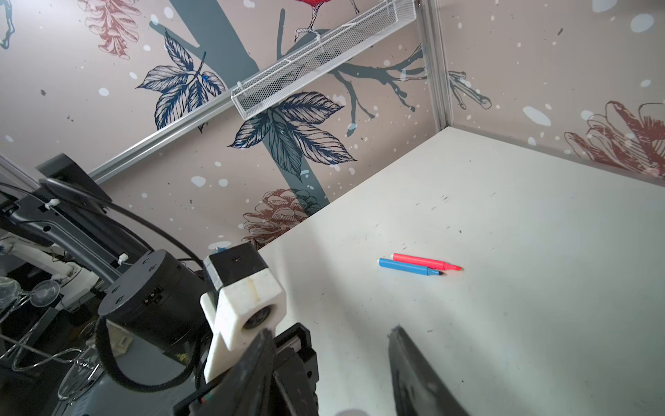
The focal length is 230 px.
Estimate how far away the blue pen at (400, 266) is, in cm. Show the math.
Physical size ~ 11.2 cm
Opposite edges: (378, 262), (440, 274)
Size in the image = sqrt((440 - 378)**2 + (274 - 262)**2) = 63 px
Distance from the camera = focal length * physical size / size in the image = 230 * 11.2 / 63 = 40.9 cm
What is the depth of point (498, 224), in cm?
43.2
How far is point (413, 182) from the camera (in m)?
0.619
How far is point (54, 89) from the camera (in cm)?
47.4
